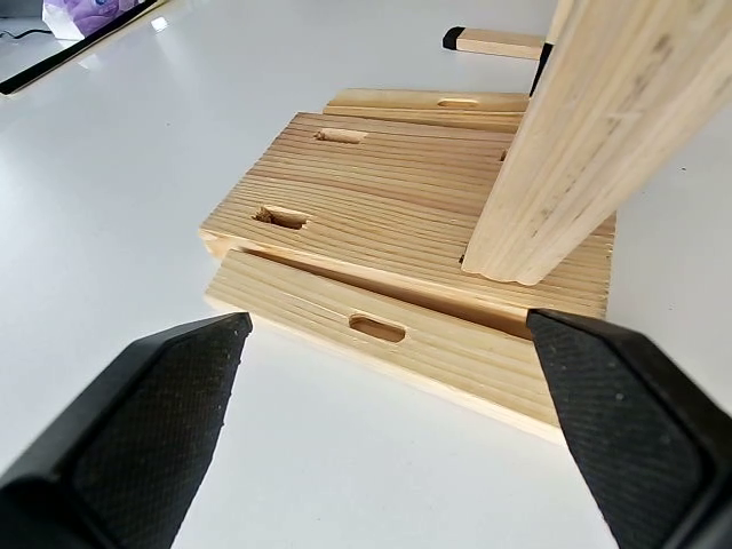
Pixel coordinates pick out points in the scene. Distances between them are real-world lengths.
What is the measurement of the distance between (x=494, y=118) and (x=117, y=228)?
0.29 m

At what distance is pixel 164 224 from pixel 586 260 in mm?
280

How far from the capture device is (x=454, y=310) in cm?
17.2

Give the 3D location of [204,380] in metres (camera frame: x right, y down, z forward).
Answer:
(-0.038, 0.018, 0.075)

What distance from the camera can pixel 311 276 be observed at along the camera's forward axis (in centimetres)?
18.5

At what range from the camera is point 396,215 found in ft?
0.66

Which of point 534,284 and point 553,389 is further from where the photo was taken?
point 534,284

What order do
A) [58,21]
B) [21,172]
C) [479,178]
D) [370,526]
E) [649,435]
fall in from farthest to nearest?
[58,21] → [21,172] → [479,178] → [370,526] → [649,435]

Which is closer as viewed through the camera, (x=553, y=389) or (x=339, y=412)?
(x=553, y=389)

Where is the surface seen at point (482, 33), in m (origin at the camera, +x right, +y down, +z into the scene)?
(0.104, -0.263, 0.347)

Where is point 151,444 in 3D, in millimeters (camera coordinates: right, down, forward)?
(-39, 25, 59)

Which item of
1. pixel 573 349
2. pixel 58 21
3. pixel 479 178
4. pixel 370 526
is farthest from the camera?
pixel 58 21

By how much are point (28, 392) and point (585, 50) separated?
0.942 feet

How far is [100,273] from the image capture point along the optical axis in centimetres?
24.0

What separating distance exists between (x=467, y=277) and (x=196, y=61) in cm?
46.4

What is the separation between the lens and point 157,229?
26.0cm

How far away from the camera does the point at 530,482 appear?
0.14m

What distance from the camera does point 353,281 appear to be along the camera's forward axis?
19.1 centimetres

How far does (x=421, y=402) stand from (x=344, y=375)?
40 millimetres

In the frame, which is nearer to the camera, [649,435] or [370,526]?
[649,435]

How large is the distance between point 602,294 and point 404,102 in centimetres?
21.0

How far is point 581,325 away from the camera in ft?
0.25

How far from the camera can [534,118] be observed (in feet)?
0.30
